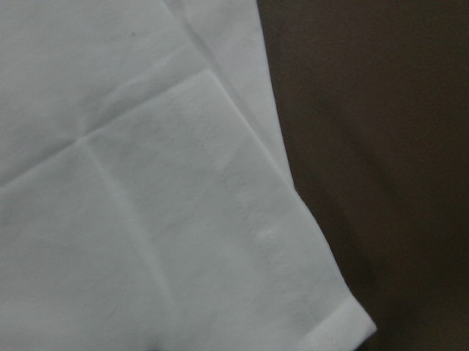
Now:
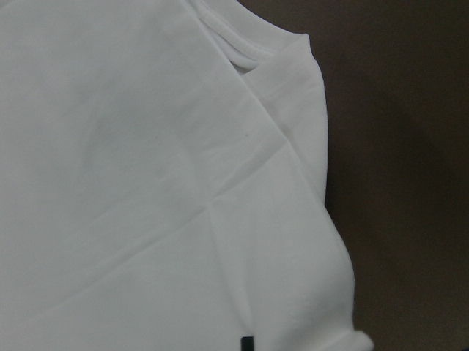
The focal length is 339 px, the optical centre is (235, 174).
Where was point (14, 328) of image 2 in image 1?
out of view
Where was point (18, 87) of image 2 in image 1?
out of view
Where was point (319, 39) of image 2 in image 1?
out of view
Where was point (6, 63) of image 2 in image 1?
out of view
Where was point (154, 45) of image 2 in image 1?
out of view
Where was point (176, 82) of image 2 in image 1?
out of view
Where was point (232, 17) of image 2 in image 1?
out of view
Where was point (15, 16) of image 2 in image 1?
out of view
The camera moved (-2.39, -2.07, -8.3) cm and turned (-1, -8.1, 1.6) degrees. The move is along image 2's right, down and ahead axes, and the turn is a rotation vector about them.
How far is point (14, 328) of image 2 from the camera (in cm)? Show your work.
In image 1: out of view, so can't triangulate
Depth ≈ 25.6 cm
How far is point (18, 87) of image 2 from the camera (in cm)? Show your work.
In image 1: out of view, so can't triangulate
Depth ≈ 26.4 cm
